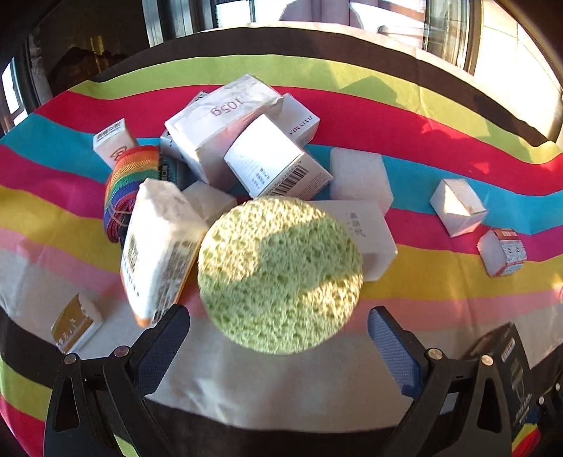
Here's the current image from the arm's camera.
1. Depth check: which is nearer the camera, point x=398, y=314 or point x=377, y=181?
point x=398, y=314
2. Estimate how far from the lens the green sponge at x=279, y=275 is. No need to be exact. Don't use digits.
eighty-eight millimetres
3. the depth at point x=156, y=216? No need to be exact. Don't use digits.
ninety-two millimetres
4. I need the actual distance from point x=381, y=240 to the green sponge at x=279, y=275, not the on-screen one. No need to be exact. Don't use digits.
sixty-one millimetres
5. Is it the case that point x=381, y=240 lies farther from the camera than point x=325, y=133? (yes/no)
no
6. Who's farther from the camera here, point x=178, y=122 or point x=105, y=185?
point x=105, y=185
